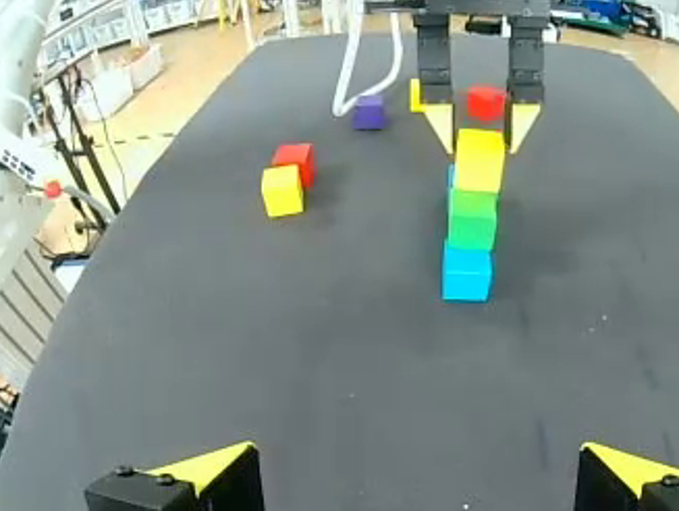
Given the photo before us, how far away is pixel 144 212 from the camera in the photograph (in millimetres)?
417

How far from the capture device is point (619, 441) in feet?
0.65

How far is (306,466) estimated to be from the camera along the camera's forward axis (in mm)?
224

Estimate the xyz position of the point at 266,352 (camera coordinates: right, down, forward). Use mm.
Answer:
(-49, 62, 283)

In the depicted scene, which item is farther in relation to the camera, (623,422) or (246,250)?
(246,250)

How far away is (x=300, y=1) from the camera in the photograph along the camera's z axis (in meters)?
3.73

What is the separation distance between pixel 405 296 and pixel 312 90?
14.64 inches

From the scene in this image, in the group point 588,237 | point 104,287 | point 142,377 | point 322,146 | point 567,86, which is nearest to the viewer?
point 142,377

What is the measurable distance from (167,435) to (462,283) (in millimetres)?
216

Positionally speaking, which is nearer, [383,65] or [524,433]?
[524,433]

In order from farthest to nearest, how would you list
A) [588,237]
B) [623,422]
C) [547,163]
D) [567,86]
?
[567,86] → [547,163] → [588,237] → [623,422]

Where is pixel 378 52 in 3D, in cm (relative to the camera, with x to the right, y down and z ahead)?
(4.9, -32.0, 64.1)

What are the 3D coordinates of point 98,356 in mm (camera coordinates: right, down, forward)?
(-191, 71, 299)

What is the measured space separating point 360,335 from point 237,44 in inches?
140.92

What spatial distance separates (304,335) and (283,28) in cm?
373.1

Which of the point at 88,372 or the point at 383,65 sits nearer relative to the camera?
the point at 88,372

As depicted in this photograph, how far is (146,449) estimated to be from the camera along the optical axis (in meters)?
0.24

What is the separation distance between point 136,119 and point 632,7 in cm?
433.0

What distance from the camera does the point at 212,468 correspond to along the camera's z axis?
0.276 feet

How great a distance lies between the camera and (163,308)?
0.32 meters

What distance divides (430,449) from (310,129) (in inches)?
14.58

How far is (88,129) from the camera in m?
2.63

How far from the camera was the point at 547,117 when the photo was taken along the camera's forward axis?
0.46 meters
